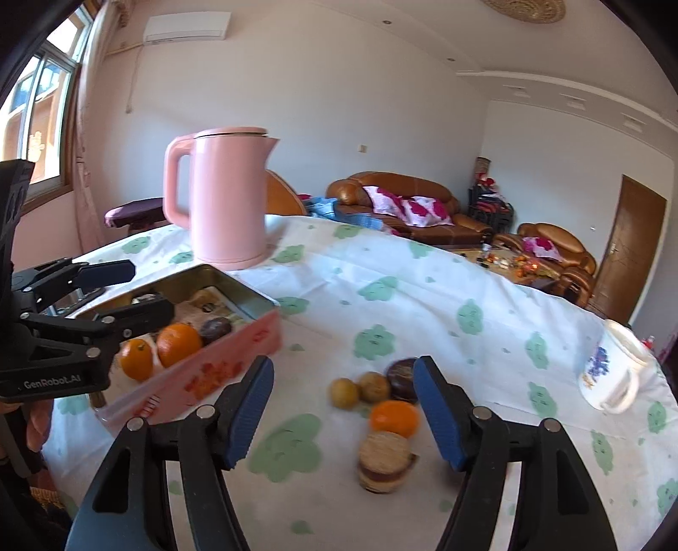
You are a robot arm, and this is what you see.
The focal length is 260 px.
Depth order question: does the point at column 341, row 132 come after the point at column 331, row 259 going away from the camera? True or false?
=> True
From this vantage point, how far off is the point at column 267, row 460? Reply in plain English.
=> The point at column 267, row 460 is at a depth of 0.149m.
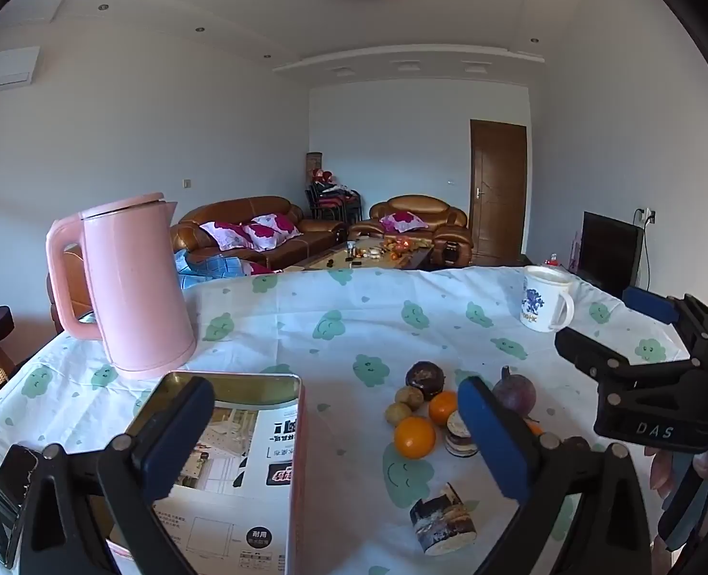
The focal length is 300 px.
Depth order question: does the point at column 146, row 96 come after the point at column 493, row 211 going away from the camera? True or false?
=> False
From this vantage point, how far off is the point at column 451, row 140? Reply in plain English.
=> The point at column 451, row 140 is at a depth of 3.754m.
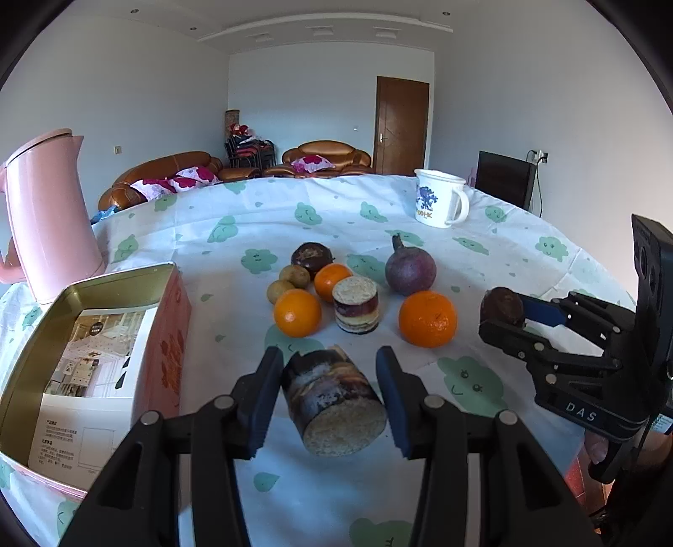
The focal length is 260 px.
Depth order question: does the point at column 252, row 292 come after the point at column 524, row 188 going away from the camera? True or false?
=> False
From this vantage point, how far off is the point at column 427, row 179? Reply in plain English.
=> The point at column 427, row 179 is at a depth of 0.393m.
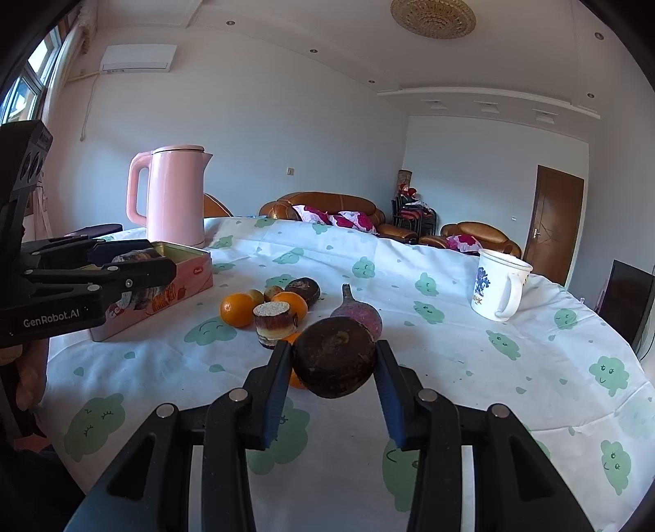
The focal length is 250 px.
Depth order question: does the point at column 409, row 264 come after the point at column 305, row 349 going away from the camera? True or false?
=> True
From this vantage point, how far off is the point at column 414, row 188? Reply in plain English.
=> The point at column 414, row 188 is at a depth of 4.246m.
